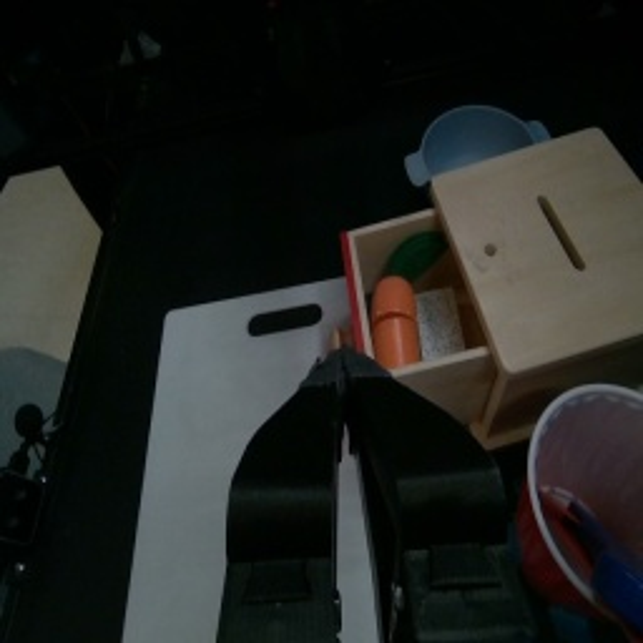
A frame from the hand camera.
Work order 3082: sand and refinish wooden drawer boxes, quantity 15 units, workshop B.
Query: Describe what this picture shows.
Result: A black gripper reaches over a white board towards a wooden box whose open drawer holds an orange object and a green one, with a bluish bowl behind it and a cup holding a few items to the right, all on a dark surface.
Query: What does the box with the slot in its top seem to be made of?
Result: It seems to be made of light-coloured wood.
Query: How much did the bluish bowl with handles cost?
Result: The photo can't tell me that.
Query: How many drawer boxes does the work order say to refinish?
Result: 15 units
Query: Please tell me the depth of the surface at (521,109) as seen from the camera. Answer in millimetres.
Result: 526
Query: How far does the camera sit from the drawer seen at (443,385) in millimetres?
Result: 288
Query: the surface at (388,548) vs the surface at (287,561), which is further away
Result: surface at (388,548)
